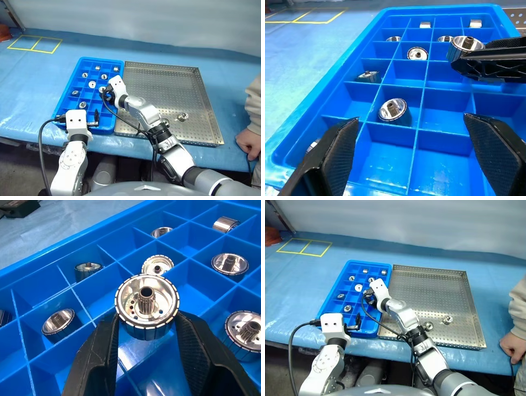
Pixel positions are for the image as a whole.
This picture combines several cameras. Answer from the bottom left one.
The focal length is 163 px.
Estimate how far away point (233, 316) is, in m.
0.134
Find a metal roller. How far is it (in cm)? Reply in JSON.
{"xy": [146, 307], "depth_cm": 9.0}
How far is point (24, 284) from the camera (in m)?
0.177
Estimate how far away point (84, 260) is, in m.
0.202
